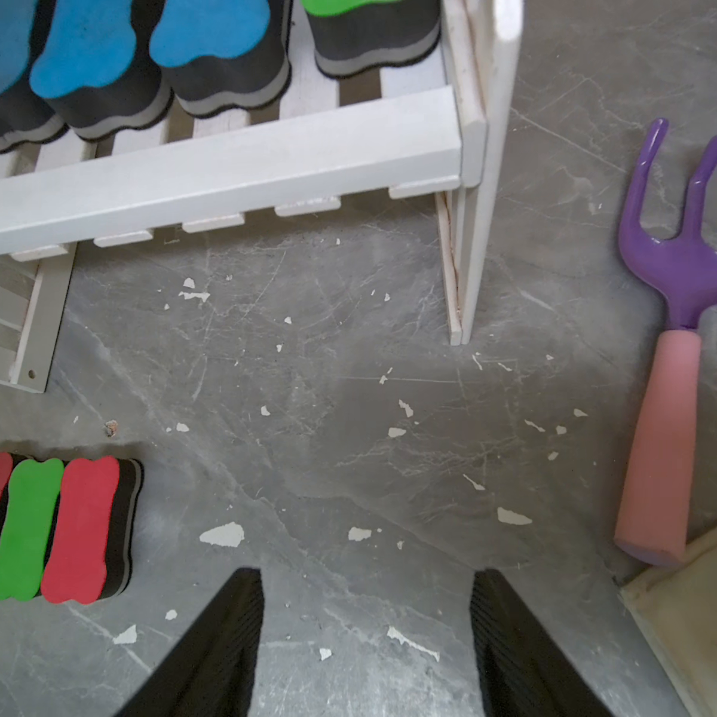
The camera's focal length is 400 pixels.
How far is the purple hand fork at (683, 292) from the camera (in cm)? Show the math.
True size ≈ 21.2 cm
Edge pixels: (632, 554), (714, 136)
Size in pixels = √((714 - 632)² + (554 - 136)²) = 426 px
Distance = focal length × true size / size in pixels = 400 × 21.2 / 426 = 19.9 cm
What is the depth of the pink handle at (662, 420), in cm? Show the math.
True size ≈ 10.4 cm
Edge pixels: (647, 562), (672, 330)
Size in pixels = √((672 - 647)² + (562 - 330)²) = 233 px
Distance = focal length × true size / size in pixels = 400 × 10.4 / 233 = 17.9 cm
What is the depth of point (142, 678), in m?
0.21
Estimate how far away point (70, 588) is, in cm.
21.3
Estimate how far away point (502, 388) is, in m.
0.22
